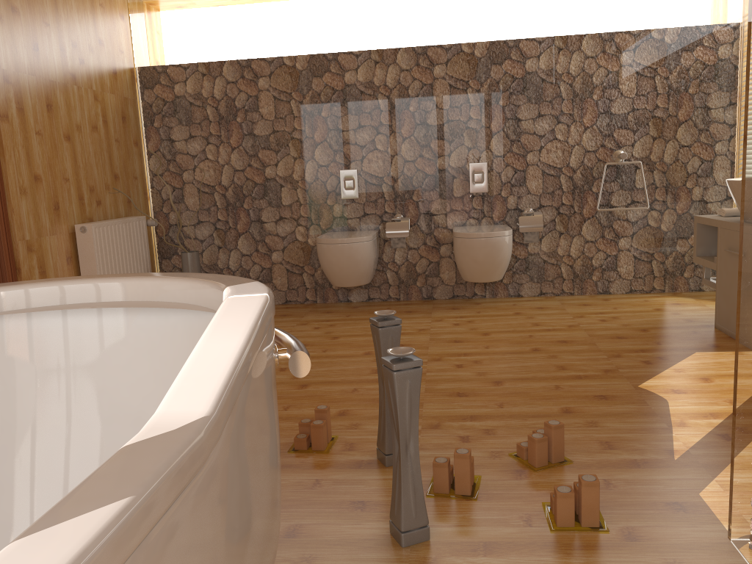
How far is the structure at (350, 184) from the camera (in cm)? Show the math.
Opposite edges: (348, 169), (350, 199)
Physical size ≈ 20.2 cm
Size in the image = √((350 − 348)² + (199 − 169)²) = 30 px
Focal length ≈ 650 px
Depth = focal length × physical size ÷ size in the image = 650 × 20.2 ÷ 30 = 437.7 cm
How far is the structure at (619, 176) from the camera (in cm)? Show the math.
Opposite edges: (623, 150), (623, 209)
Physical size ≈ 38.6 cm
Size in the image = 209 − 150 = 59 px
Depth = focal length × physical size ÷ size in the image = 650 × 38.6 ÷ 59 = 425.3 cm
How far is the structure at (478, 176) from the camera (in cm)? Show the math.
Opposite edges: (478, 162), (479, 192)
Physical size ≈ 20.1 cm
Size in the image = √((479 − 478)² + (192 − 162)²) = 30 px
Depth = focal length × physical size ÷ size in the image = 650 × 20.1 ÷ 30 = 435.5 cm
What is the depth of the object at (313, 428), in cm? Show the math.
Opposite edges: (294, 437), (336, 437)
Physical size ≈ 14.2 cm
Size in the image = 336 − 294 = 42 px
Depth = focal length × physical size ÷ size in the image = 650 × 14.2 ÷ 42 = 219.8 cm
